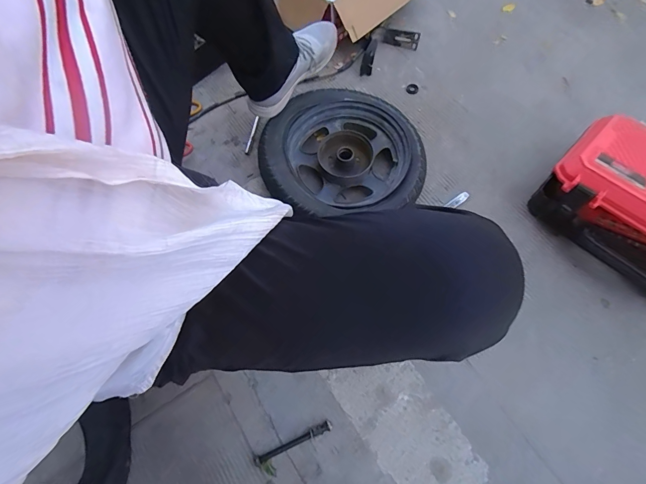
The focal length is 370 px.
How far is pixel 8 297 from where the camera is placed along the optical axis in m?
0.151

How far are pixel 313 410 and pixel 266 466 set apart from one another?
0.118 m

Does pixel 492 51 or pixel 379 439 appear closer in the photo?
pixel 379 439

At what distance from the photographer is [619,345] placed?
71.8 centimetres

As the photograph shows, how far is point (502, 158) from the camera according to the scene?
849 mm

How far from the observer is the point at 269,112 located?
775 mm

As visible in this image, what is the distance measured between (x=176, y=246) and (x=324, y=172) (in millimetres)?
611

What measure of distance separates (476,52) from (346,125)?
1.517 ft

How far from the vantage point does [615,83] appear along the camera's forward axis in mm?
970

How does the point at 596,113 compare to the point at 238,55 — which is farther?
the point at 596,113

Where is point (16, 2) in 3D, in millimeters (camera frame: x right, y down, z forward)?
(-158, -123, 177)

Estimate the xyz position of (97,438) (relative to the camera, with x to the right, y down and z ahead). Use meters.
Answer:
(-0.375, 0.325, 0.582)

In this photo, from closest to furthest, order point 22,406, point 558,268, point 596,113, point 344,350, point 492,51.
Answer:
1. point 22,406
2. point 344,350
3. point 558,268
4. point 596,113
5. point 492,51

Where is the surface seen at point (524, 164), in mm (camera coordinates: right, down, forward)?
(433, -168, 837)

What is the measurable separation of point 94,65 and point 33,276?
12.9 cm

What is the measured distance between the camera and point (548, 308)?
728mm

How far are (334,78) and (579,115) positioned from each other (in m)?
0.586

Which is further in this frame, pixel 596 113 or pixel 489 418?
pixel 596 113

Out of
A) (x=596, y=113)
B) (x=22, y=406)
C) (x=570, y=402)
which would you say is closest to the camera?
(x=22, y=406)

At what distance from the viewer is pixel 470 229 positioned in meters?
0.309

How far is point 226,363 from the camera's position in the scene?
14.09 inches

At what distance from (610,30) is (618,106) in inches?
11.75

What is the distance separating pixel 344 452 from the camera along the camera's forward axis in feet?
2.079
